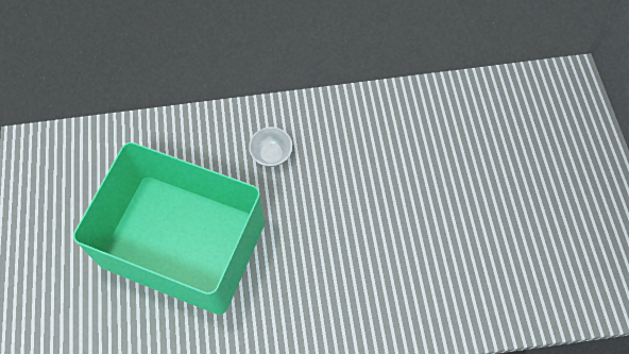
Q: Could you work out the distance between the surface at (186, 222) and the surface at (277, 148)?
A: 223mm.
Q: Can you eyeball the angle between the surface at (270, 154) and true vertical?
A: 90°.
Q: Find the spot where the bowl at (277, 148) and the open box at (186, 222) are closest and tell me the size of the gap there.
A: 86mm.
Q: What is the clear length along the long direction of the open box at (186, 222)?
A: 247mm.
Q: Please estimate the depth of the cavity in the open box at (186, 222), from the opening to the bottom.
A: 137mm.
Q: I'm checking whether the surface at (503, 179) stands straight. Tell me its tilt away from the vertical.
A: 90°.
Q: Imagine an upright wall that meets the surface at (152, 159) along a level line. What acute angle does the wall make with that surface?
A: 0°.
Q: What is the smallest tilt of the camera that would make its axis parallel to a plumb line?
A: 25°.
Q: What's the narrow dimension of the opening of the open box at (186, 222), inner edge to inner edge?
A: 188mm.
